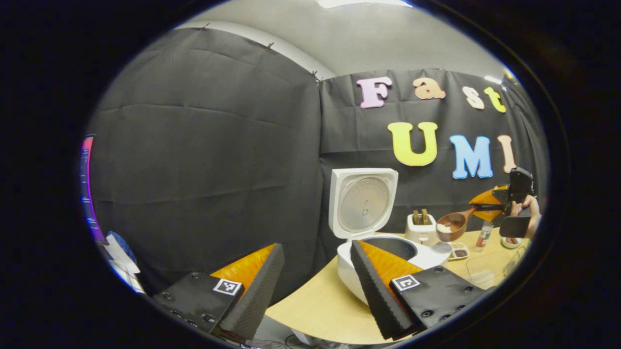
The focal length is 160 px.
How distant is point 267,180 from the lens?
813 mm

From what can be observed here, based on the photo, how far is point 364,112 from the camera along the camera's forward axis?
104.1cm

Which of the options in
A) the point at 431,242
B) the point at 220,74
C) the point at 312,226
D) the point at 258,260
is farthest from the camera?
the point at 312,226

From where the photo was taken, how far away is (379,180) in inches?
18.78

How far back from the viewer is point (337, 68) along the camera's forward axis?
2505 millimetres

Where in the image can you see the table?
[311, 303]

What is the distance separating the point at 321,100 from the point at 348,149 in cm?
61.3

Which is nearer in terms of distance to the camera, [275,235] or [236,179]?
[236,179]

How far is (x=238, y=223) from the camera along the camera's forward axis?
2.135 ft

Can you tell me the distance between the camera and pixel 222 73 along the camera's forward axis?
52.2cm

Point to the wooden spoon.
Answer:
(454, 226)

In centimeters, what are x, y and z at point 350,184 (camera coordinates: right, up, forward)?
(11.8, -3.3, 45.6)

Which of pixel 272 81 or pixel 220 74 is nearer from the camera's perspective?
pixel 220 74

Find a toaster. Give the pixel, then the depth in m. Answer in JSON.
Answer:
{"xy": [420, 227], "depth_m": 0.490}

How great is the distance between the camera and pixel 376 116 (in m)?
0.989

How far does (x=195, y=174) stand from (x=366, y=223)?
0.675m

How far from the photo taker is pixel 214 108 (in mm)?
531

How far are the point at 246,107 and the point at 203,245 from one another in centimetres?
76.4

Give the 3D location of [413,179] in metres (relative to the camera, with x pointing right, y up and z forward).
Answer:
(0.647, -0.037, 0.832)

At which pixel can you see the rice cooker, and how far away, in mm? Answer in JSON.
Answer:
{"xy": [348, 273], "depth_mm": 363}

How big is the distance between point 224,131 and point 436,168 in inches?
46.76
